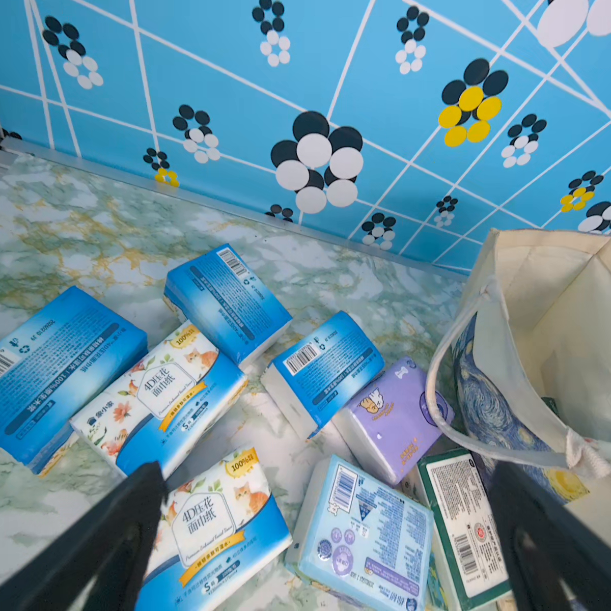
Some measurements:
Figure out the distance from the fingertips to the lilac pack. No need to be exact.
35 centimetres

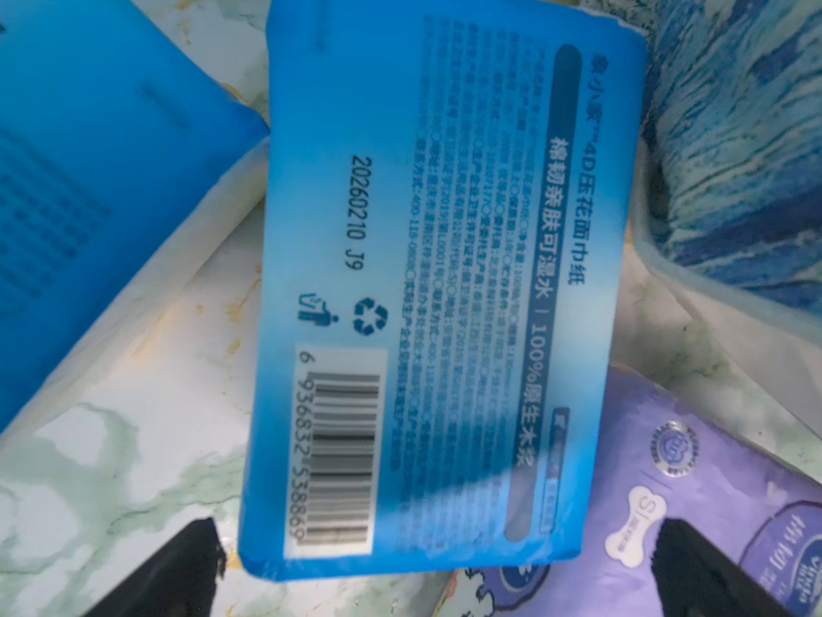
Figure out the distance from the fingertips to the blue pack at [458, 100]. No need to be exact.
9 centimetres

